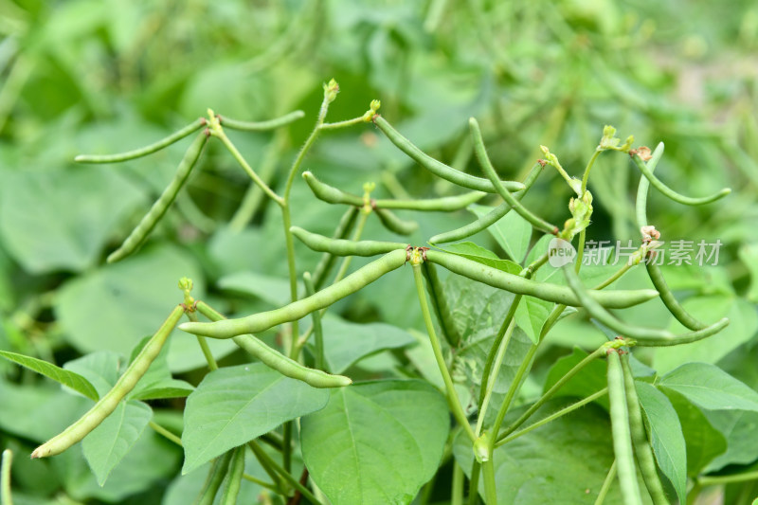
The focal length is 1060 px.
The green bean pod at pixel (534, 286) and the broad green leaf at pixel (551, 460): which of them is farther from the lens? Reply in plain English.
The more distant is the broad green leaf.

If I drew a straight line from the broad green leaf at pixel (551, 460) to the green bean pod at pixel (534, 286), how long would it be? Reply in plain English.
Straight line: 111 mm.

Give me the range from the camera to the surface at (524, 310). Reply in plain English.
Approximately 403 mm.

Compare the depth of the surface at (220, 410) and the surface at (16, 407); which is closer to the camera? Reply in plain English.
The surface at (220, 410), by the look of it.

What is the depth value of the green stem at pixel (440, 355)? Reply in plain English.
I'd estimate 398 mm.

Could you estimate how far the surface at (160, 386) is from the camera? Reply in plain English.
427 mm from the camera.

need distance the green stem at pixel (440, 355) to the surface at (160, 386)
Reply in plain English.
Close to 115 mm.

